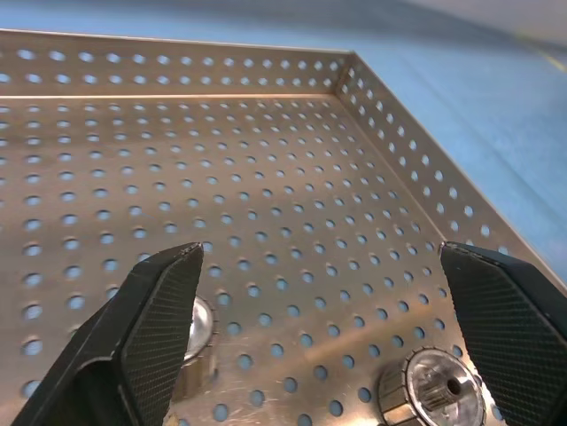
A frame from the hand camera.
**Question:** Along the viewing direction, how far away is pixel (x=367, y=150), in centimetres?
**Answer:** It's 29.1 cm away.

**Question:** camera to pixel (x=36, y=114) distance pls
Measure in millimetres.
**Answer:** Around 219 mm.

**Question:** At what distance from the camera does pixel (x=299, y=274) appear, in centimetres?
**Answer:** Looks like 19.6 cm.

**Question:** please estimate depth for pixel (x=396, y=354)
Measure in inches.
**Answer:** 7.1 in from the camera.

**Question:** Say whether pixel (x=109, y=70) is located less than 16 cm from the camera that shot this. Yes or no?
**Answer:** No

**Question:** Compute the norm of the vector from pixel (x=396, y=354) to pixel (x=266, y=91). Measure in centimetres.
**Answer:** Close to 22.5 cm.

